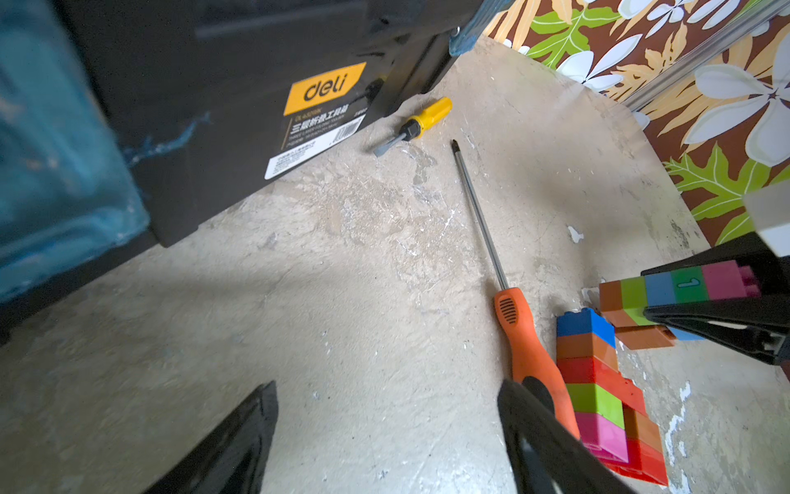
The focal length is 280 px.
the orange-handled screwdriver at (533, 364) left or right of hand = Right.
Tool tip up/down in camera frame to the black toolbox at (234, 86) = Up.
Gripper-view vertical move to the yellow-handled screwdriver at (421, 122) = Up.
remaining stroke from the gripper tips to the orange-handled screwdriver at (533, 364) = 74 millimeters.
gripper advance needed to reach the yellow-handled screwdriver at (421, 122) = 202 millimeters.
L/R of the black toolbox w.r.t. gripper = Left.
the yellow-handled screwdriver at (421, 122) lateral displacement relative to the gripper = 26 millimeters right.
